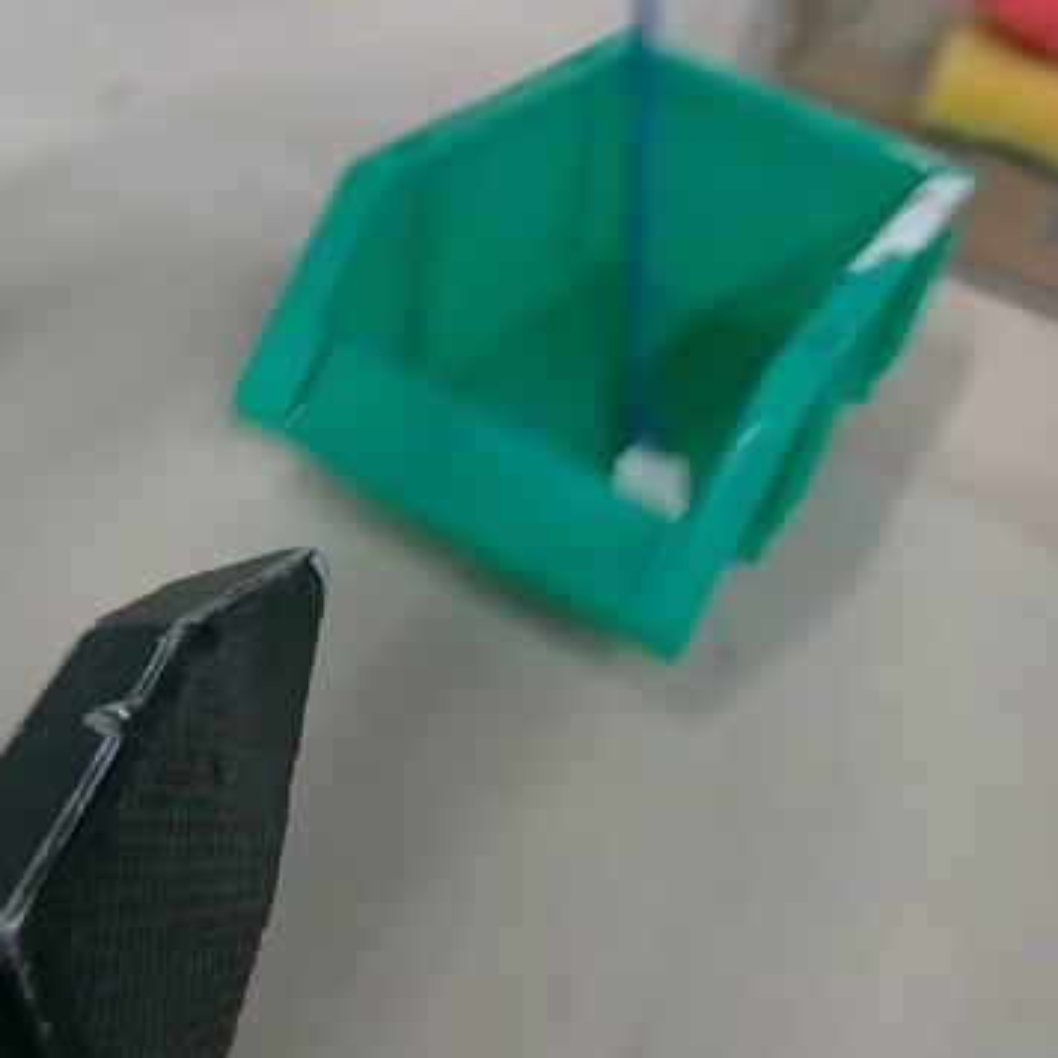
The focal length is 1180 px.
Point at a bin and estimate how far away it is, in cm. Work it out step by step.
Location: (438, 456)
Opposite edges: (345, 175), (832, 424)
Apparent size = √((832 − 345)² + (424 − 175)²) = 547 px
True size ≈ 13.0 cm
Distance from the camera = focal length × true size ÷ apparent size = 1180 × 13.0 ÷ 547 = 28.0 cm
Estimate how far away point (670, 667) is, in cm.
26.5
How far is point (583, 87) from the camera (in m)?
0.331
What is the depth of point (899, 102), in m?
0.461
